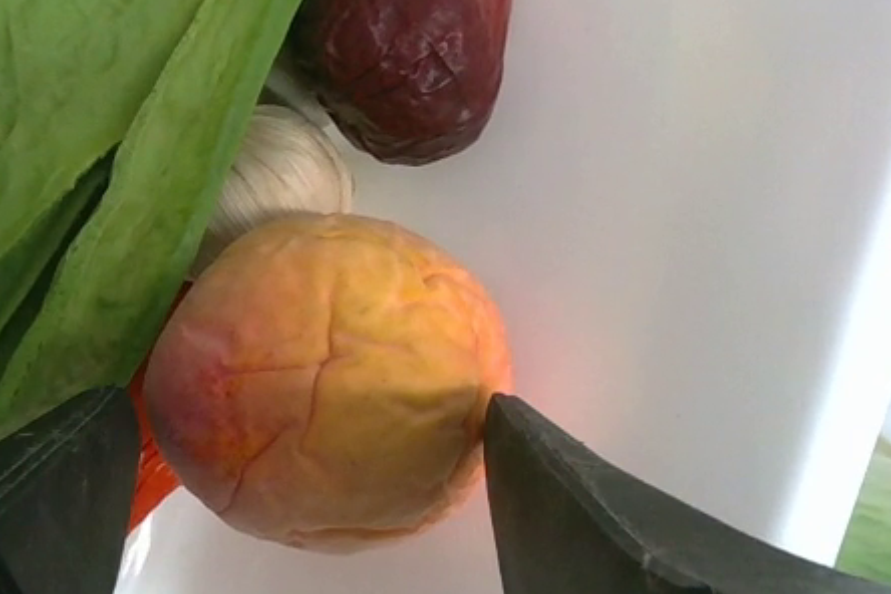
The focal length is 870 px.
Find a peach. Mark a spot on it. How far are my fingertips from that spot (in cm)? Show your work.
Where the fingertips would meet: at (307, 407), depth ≈ 14.9 cm
Peach: at (332, 362), depth ≈ 14.0 cm
Forward = object depth − fingertip depth = 14.0 − 14.9 = -0.9 cm
Right of the fingertips ≈ 0.4 cm
Down from the fingertips ≈ -0.8 cm
Distance = √(forward² + right² + down²) = √((-0.9)² + 0.4² + (-0.8)²) = 1.3 cm
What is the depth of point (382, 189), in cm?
21.0
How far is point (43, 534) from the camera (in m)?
0.104
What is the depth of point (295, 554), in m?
0.211
